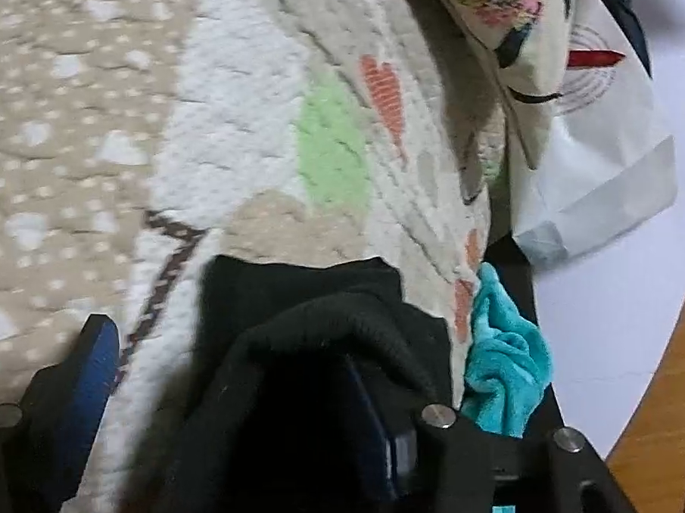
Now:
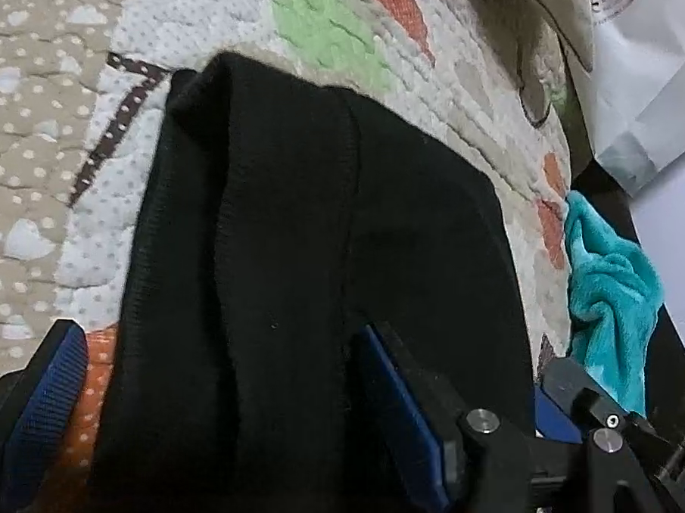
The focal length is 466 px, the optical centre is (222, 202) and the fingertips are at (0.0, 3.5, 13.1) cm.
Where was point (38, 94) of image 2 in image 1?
[69, 259]
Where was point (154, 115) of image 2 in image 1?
[188, 288]
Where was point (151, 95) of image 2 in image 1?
[187, 266]
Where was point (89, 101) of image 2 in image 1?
[125, 271]
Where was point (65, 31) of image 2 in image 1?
[97, 170]
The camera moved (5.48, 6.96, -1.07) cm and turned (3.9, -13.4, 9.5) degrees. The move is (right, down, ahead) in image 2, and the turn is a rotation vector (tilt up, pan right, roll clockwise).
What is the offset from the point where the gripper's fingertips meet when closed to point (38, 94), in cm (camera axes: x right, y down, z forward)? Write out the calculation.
In image 1: (69, 259)
Lens distortion: noticeable, but triangulation still works here
Without the rotation = (69, 259) rotated by (-3.9, 13.4, -9.5) degrees = (195, 303)
Shift in y = 303 − 94 = 209 px
Pixels from centre = 303 − 202 = 101 px
Depth = (focal length × move down − pixels from centre × move ahead) / shift = (466 × 6.96 − 101 × (-1.07)) / 209 = (3243.36 − (-108.07)) / 209 = 3351.43 / 209 = 16.0 cm
Right of the camera ≈ -6.8 cm
Down from the camera ≈ -4.0 cm
From the fingertips = (right, down, depth) − fingertips = (-6.8, -4.0, 16.0) − (0.0, 3.5, 13.1) = (-6.8, -7.5, 2.9) cm
Between the fingers? no
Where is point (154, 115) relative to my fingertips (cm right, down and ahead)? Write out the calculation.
In image 1: (188, 288)
Lens distortion: small
Without the rotation = (188, 288) rotated by (-3.9, 13.4, -9.5) degrees = (315, 318)
Shift in y = 318 − 115 = 203 px
Pixels from centre = 318 − 202 = 116 px
Depth = (focal length × move down − pixels from centre × move ahead) / shift = (466 × 6.96 − 116 × (-1.07)) / 203 = (3243.36 − (-124.12)) / 203 = 3367.48 / 203 = 16.6 cm
Right of the camera = (x − centre x) × depth / focal length = (154 − 222) × 16.6 / 466 = -2.4 cm
Down from the camera = (y − centre y) × depth / focal length = (115 − 202) × 16.6 / 466 = -3.1 cm
From the fingertips = (right, down, depth) − fingertips = (-2.4, -3.1, 16.6) − (0.0, 3.5, 13.1) = (-2.4, -6.6, 3.5) cm
Between the fingers? no
